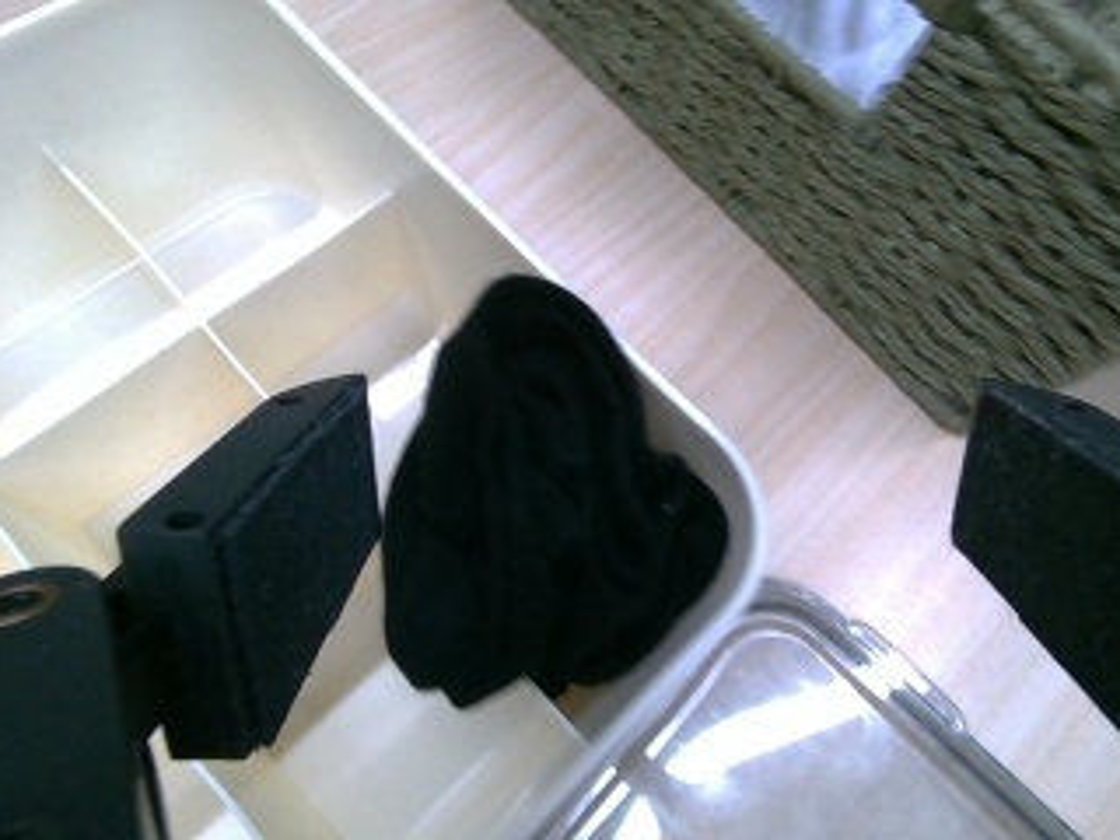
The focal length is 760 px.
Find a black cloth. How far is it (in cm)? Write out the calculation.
Position in the image: (558, 530)
Edge pixels: (431, 385), (616, 674)
Span in pixels = sqrt((616 - 431)^2 + (674 - 385)^2) = 343 px
True span ≈ 7.0 cm
Depth = focal length * true span / span in pixels = 760 * 7.0 / 343 = 15.5 cm
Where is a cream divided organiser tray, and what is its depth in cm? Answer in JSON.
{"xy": [180, 236], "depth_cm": 23.4}
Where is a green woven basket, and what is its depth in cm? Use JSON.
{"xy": [1086, 190], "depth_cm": 16.5}
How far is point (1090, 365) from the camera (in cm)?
19.5
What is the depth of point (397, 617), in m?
0.152
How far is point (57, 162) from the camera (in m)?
0.191
